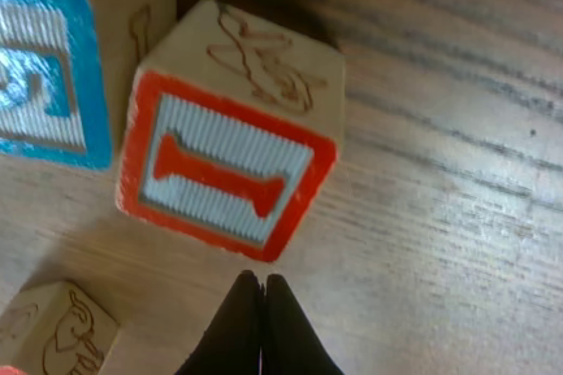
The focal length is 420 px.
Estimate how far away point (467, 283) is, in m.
0.111
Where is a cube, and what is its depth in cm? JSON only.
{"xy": [234, 136], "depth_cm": 5.9}
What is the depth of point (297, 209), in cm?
6.4
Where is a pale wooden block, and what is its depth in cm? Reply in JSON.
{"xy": [50, 338], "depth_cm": 13.1}
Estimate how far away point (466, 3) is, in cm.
7.2
